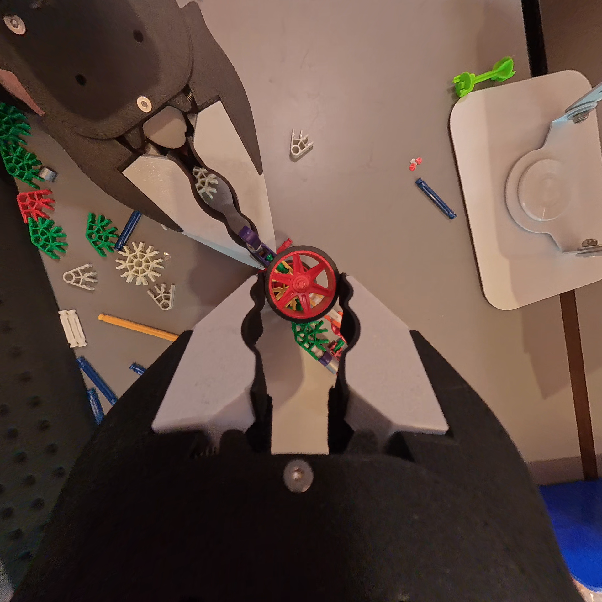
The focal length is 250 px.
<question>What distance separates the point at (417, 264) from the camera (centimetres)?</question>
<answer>26.3</answer>
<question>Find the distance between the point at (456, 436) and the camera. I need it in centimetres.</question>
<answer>6.0</answer>
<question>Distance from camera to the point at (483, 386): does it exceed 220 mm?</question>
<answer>yep</answer>
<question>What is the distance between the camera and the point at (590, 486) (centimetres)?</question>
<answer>29.7</answer>
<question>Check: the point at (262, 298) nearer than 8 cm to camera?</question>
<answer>nope</answer>
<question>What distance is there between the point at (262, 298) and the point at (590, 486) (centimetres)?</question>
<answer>45.5</answer>
